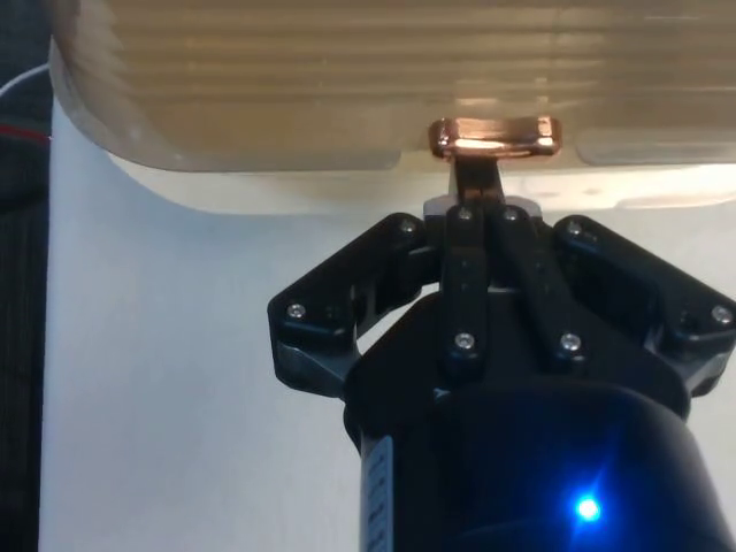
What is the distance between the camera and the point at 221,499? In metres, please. 0.539 m
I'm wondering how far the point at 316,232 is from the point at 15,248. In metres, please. 0.932 m
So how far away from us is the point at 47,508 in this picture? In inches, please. 21.4 in
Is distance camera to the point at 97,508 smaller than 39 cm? No
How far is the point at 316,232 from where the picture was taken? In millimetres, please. 482 mm
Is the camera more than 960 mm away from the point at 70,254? No
